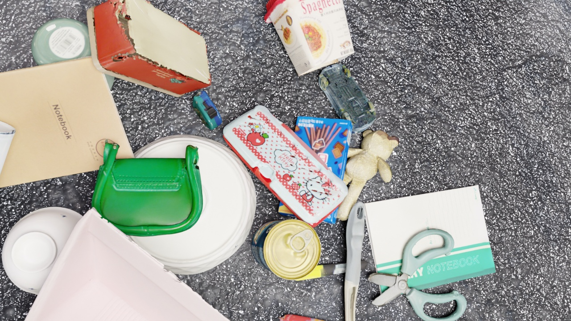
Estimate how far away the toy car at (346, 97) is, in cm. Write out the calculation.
Opposite edges: (326, 67), (368, 127)
True size ≈ 12.0 cm
Size in the image = √((368 − 326)² + (127 − 67)²) = 73 px
Focal length ≈ 410 px
Depth = focal length × true size ÷ size in the image = 410 × 12.0 ÷ 73 = 67.4 cm
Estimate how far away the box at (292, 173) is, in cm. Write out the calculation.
Opposite edges: (239, 116), (331, 212)
True size ≈ 19.1 cm
Size in the image = √((331 − 239)² + (212 − 116)²) = 133 px
Depth = focal length × true size ÷ size in the image = 410 × 19.1 ÷ 133 = 58.9 cm
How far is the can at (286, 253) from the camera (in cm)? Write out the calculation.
Opposite edges: (251, 248), (321, 248)
True size ≈ 9.6 cm
Size in the image = 321 − 251 = 70 px
Depth = focal length × true size ÷ size in the image = 410 × 9.6 ÷ 70 = 56.2 cm
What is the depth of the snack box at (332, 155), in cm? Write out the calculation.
Opposite edges: (342, 119), (324, 222)
True size ≈ 15.9 cm
Size in the image = √((342 − 324)² + (222 − 119)²) = 105 px
Depth = focal length × true size ÷ size in the image = 410 × 15.9 ÷ 105 = 62.1 cm
